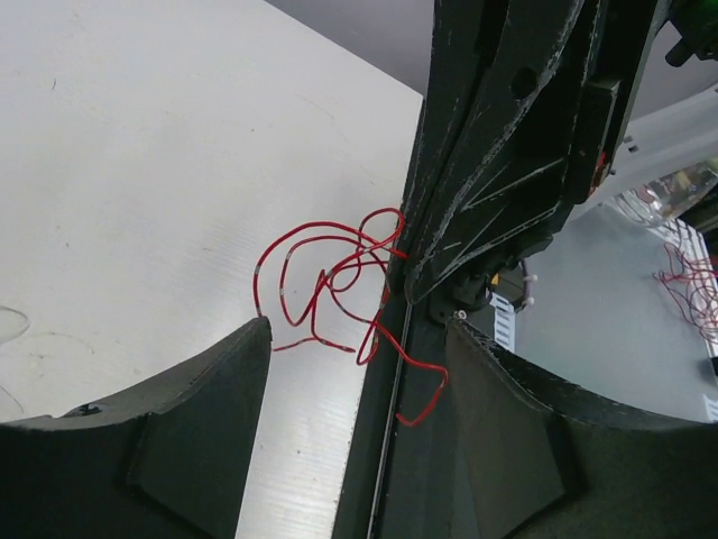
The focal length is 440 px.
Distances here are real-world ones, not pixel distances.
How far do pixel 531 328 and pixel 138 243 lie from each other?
42.3cm

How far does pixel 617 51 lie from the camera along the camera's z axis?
149mm

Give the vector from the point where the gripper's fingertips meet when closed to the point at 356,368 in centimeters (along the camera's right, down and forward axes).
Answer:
(-0.4, 6.5, 24.4)

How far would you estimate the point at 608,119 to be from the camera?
0.509ft

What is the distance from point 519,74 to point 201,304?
0.295 meters

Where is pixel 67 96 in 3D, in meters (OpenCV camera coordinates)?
(-0.258, -0.158, 0.382)

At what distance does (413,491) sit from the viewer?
0.365 metres

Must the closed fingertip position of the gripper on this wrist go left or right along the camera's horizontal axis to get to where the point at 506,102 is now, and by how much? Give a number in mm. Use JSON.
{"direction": "right", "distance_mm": 47}

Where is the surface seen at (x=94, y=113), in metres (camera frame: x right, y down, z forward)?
(-0.237, -0.144, 0.386)

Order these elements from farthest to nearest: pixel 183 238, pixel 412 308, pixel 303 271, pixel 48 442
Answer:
pixel 412 308 > pixel 303 271 > pixel 183 238 > pixel 48 442

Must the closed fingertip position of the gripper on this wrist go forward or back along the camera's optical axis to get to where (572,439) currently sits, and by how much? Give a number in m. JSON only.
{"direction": "back", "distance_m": 0.088}

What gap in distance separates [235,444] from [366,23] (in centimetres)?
65.4

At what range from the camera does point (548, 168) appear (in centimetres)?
17.0

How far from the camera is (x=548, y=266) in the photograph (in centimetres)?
58.1

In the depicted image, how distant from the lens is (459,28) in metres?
0.141

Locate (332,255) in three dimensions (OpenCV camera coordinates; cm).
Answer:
(-2.9, -2.1, 43.7)

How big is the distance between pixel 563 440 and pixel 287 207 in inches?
15.64

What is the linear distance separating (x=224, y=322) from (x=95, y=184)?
6.13 inches

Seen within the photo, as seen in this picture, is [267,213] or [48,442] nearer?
[48,442]

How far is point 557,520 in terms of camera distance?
7.1cm

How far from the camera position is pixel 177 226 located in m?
0.375

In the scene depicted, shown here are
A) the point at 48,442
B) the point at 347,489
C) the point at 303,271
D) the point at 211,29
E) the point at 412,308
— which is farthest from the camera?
the point at 211,29

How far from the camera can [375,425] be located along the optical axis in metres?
0.382

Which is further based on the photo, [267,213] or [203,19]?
[203,19]

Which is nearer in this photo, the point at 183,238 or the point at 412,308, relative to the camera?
the point at 183,238

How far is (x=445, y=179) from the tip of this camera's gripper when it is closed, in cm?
5.9

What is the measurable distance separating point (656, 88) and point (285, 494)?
711mm
